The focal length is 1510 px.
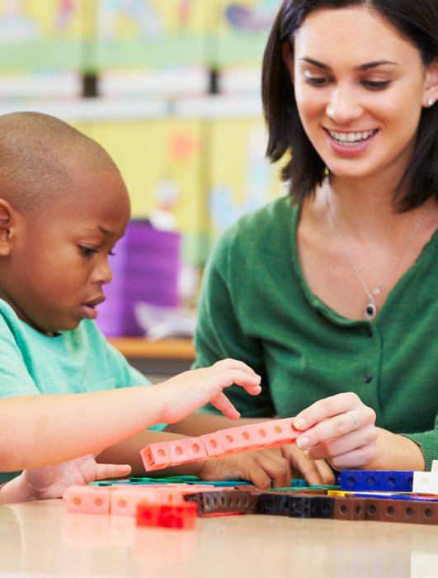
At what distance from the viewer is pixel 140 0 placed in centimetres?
802

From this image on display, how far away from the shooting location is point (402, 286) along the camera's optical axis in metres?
2.47

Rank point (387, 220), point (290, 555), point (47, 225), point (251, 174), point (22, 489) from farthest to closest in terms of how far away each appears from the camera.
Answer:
point (251, 174) → point (387, 220) → point (47, 225) → point (22, 489) → point (290, 555)

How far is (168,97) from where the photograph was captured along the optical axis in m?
7.99

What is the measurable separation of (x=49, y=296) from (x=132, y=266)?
2.26 m

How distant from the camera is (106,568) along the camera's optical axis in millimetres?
961

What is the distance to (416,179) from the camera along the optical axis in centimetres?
254

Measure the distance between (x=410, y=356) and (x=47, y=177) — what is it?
0.67 m

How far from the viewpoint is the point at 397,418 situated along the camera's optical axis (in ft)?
7.90

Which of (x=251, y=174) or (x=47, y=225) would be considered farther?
(x=251, y=174)

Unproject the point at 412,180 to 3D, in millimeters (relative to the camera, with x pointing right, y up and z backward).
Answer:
(326, 183, -2547)

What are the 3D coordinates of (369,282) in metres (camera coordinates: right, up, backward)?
(0.26, 0.01, -2.57)

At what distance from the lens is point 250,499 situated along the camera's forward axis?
1.42m

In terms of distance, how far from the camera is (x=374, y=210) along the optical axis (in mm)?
2623

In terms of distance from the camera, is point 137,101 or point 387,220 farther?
point 137,101

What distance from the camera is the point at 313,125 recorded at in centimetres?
244

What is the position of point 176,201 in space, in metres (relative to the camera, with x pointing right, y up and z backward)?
(-0.22, 0.46, -7.83)

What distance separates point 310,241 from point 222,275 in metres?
0.17

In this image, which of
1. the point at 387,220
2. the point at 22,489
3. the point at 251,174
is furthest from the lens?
the point at 251,174

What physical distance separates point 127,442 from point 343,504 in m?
0.69

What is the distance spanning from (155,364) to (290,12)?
75.1 inches

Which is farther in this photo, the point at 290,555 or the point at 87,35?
the point at 87,35

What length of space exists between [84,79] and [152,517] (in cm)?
703
